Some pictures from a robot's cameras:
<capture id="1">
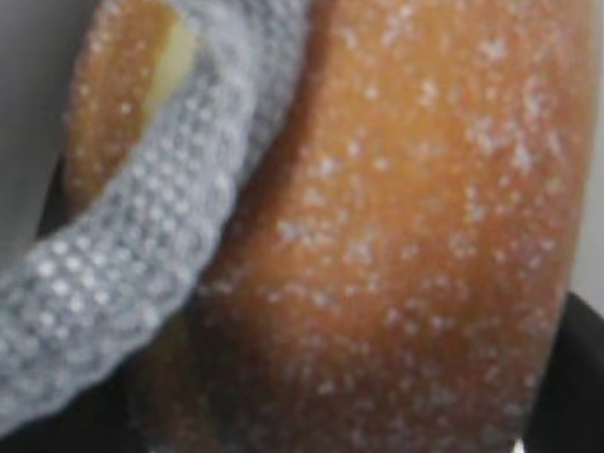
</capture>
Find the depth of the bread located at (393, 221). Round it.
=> Roughly 0.08 meters.
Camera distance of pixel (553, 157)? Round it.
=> Its depth is about 0.08 meters.
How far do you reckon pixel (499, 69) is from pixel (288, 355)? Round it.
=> Roughly 0.03 meters in a straight line.
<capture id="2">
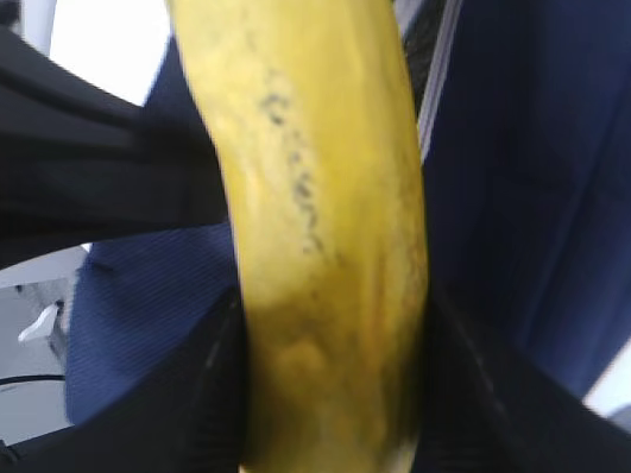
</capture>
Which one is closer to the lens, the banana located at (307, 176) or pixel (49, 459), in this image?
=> I'd say pixel (49, 459).
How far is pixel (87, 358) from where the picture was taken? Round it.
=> Approximately 0.19 meters.
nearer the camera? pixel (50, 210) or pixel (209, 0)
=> Pixel (209, 0) is in front.
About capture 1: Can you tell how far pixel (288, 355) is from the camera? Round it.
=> Pixel (288, 355) sits about 0.08 meters away.
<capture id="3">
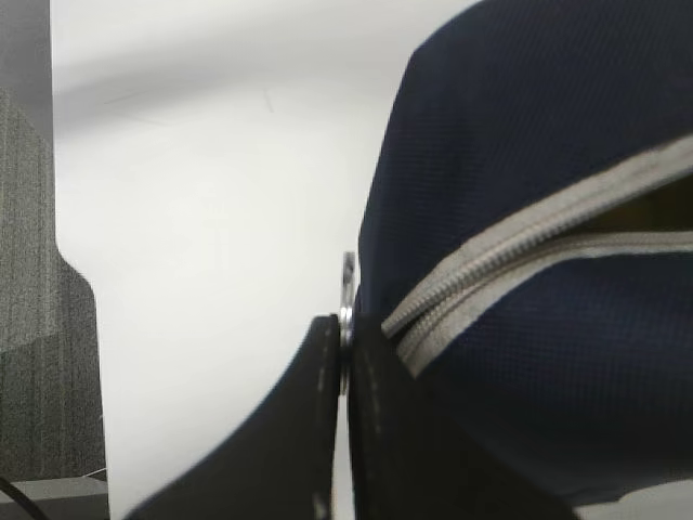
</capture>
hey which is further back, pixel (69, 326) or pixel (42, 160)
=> Pixel (42, 160) lies farther out.
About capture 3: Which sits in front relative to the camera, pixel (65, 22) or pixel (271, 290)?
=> Pixel (271, 290).
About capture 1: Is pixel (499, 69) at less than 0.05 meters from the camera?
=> nope
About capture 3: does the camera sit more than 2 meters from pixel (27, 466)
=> nope
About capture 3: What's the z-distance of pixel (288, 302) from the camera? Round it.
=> 0.34 meters.
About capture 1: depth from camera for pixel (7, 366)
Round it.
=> Pixel (7, 366) sits about 0.07 meters away.
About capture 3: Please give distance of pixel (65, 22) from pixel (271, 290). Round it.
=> I'd say 0.42 meters.
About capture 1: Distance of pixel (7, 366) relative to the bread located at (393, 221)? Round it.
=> Looks like 0.04 meters.
